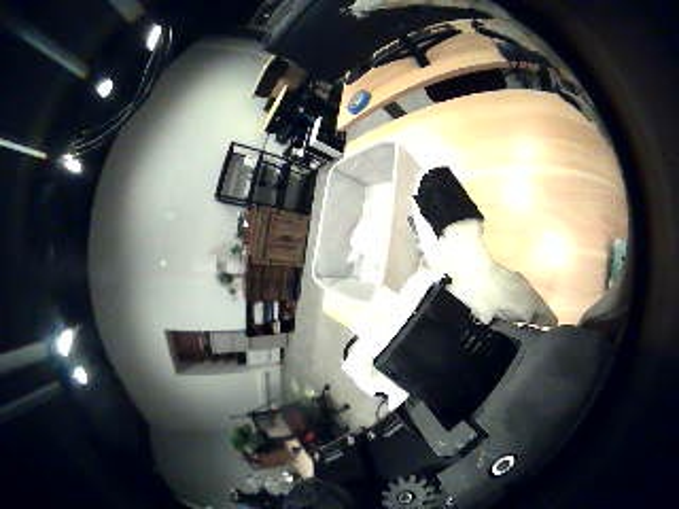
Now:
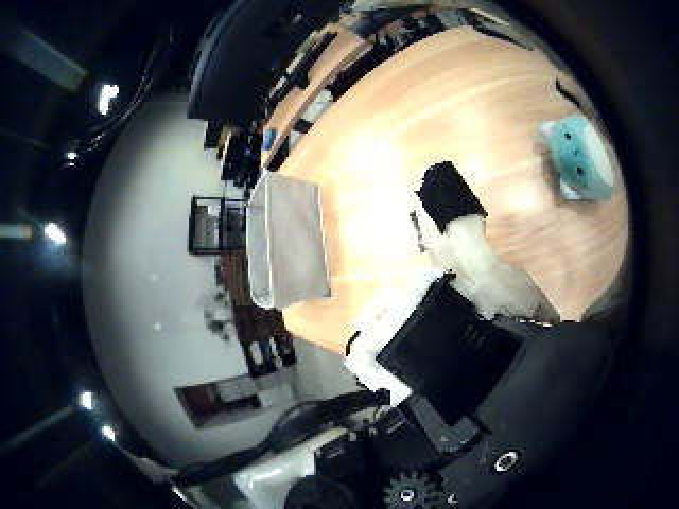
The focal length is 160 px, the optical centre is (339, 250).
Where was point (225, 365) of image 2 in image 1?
[224, 319]
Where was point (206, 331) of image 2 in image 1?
[214, 281]
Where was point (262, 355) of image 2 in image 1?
[263, 316]
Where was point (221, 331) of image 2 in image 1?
[229, 285]
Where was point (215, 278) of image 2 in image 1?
[236, 230]
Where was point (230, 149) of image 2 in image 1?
[282, 103]
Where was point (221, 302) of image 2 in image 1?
[237, 255]
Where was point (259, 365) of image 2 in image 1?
[258, 326]
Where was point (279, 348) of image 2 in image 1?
[280, 313]
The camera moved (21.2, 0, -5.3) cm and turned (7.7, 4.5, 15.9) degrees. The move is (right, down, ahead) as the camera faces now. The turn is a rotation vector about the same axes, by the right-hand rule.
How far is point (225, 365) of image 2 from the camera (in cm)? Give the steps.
In image 1: (224, 319)
Lens distortion: too large to triangulate
Depth by eye ≈ 178.2 cm
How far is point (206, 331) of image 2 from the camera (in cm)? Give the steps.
In image 1: (214, 281)
Lens distortion: too large to triangulate
Depth by eye ≈ 176.1 cm
